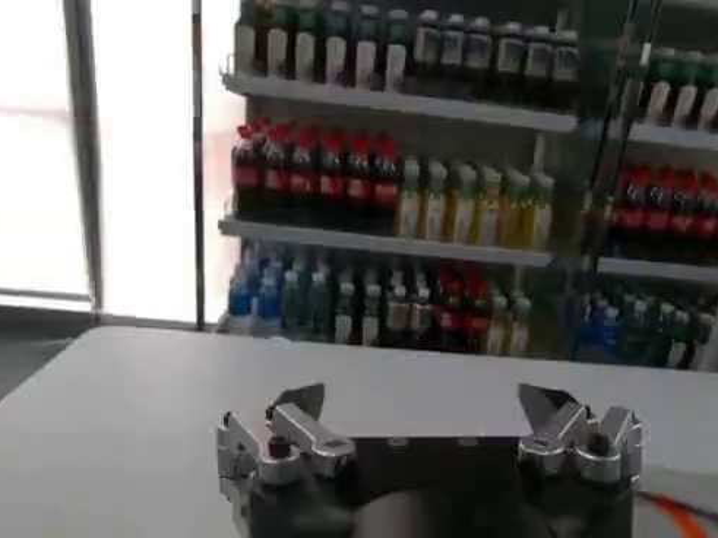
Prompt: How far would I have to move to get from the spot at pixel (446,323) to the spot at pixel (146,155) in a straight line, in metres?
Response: Approximately 1.302 m

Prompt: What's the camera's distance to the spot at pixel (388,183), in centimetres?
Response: Approximately 125.6 cm

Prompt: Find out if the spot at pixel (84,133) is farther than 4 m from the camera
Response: No

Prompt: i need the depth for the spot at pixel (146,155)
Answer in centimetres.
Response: Approximately 187.1 cm

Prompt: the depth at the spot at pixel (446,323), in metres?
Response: Approximately 1.337 m

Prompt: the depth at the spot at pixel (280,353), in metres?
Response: Approximately 0.531 m

